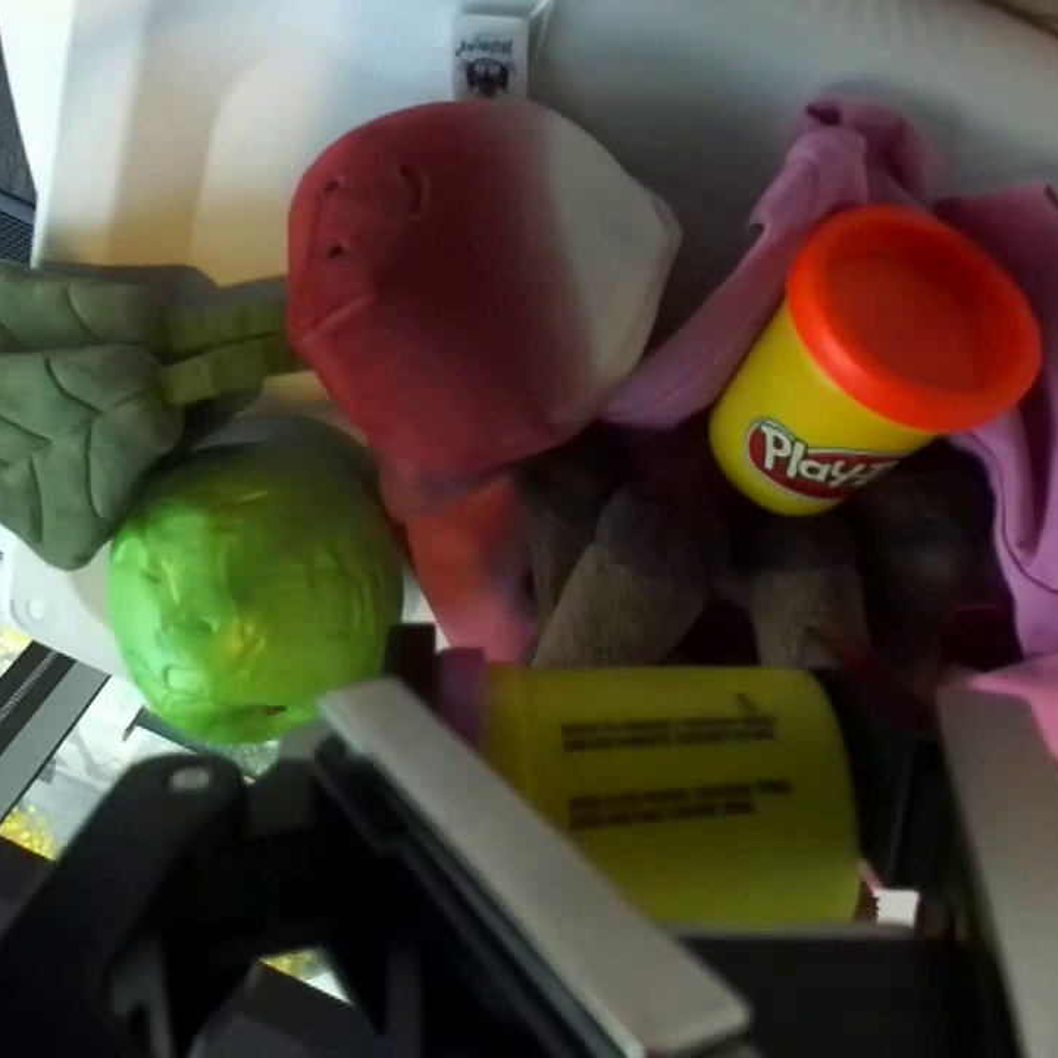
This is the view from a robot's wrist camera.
Looking at the picture, what's the actual width of the orange lid? No need to be exact. Don't use digits.
Fifty millimetres.

In terms of distance to the camera, which is greater: the yellow Play-Doh can or the orange lid?
The orange lid.

Could you estimate how far the shiny green ball is from the camera? No need to be exact. Don't use digits.
Two hundred fifty-seven millimetres.

